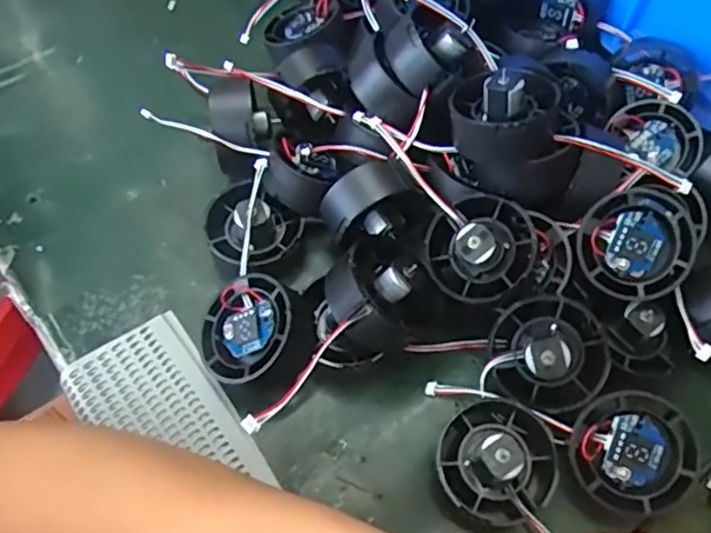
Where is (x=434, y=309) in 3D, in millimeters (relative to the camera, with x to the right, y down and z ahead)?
(39, 21, 314)

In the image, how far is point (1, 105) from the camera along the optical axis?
423 millimetres

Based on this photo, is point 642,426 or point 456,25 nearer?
point 642,426

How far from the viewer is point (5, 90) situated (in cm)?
42.7

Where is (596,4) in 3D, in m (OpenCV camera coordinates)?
(0.154, -0.168, 0.407)

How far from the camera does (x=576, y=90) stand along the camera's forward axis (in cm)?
36.6

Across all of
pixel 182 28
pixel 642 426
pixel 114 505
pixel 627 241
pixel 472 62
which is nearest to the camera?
pixel 114 505

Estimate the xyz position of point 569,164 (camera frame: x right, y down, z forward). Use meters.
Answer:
(0.110, -0.052, 0.328)

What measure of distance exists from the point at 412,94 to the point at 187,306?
166 mm

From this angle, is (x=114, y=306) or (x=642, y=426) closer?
(x=642, y=426)

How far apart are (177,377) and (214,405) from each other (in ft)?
0.087

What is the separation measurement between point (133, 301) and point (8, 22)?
0.294 meters

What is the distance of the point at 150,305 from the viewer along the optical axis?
0.345 meters

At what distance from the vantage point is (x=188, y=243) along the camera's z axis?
0.359m

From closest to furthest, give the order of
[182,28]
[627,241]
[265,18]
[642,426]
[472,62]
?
[642,426], [627,241], [472,62], [265,18], [182,28]

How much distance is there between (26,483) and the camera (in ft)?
0.817

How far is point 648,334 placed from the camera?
30.9 cm

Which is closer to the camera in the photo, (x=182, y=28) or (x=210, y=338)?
(x=210, y=338)

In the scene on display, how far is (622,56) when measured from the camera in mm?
380

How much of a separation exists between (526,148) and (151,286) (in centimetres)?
21.0

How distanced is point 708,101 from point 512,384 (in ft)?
0.728

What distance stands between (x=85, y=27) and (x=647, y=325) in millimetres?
403

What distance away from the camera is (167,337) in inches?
13.37
